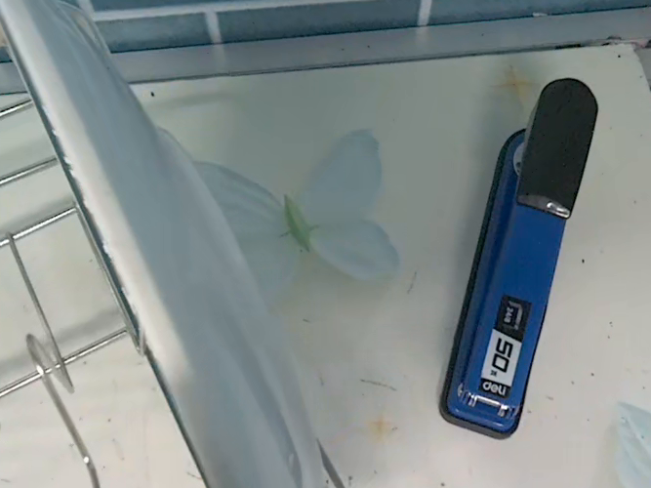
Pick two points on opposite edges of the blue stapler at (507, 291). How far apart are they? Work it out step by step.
True size ≈ 15.5 cm
Edge pixels: (473, 429), (562, 79)
Size in pixels = √((562 - 473)² + (429 - 79)²) = 361 px
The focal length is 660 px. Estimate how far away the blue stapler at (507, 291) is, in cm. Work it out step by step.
Distance = focal length × true size / size in pixels = 660 × 15.5 / 361 = 28.3 cm
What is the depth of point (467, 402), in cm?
28.2
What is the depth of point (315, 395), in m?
0.304
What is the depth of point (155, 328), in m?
0.094
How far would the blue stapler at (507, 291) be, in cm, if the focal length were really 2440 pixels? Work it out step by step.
Distance = focal length × true size / size in pixels = 2440 × 15.5 / 361 = 104.8 cm
